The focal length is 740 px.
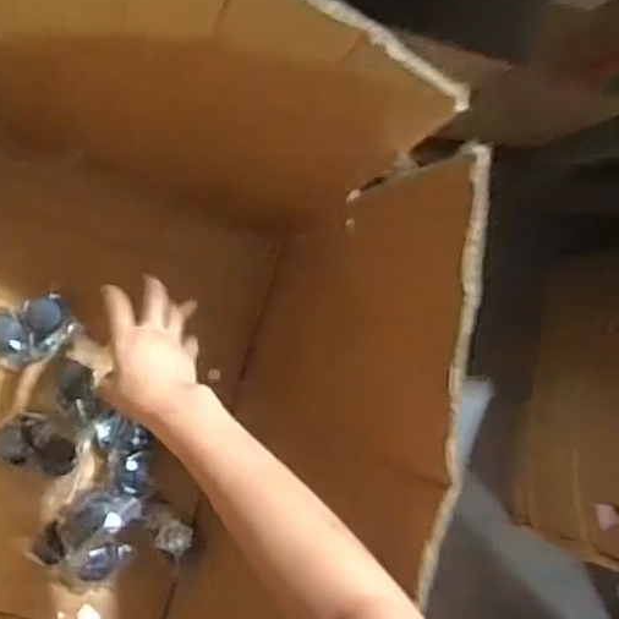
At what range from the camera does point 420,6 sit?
2.852 ft

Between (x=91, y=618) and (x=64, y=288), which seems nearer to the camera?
(x=91, y=618)

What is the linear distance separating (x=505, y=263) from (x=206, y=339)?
823 millimetres

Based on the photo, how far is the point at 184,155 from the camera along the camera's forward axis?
2.933 ft

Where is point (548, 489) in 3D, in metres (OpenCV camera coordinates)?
(0.422, 0.335, 1.431)

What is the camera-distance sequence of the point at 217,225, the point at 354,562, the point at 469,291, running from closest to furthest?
the point at 354,562 < the point at 469,291 < the point at 217,225

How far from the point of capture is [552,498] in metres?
1.429

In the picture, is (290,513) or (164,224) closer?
(290,513)

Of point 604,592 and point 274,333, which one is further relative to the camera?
point 604,592

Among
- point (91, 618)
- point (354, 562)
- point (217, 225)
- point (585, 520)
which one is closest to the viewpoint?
point (354, 562)

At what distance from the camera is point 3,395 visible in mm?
796

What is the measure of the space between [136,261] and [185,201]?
3.85 inches

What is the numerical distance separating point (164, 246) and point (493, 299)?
2.778 ft

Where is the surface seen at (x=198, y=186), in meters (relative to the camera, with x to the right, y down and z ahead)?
(-0.138, -0.146, 0.905)

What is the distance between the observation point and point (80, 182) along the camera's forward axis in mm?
888

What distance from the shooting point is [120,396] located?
604 mm

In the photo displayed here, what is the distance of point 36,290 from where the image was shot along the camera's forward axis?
91.1cm

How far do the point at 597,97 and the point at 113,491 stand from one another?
1.020 metres

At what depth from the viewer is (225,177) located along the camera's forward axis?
896mm

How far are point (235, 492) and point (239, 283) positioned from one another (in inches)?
17.04

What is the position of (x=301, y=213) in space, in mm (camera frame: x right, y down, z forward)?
(-16, -107, 886)

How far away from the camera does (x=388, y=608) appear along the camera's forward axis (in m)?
0.443

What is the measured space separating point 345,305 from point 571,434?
0.742 metres
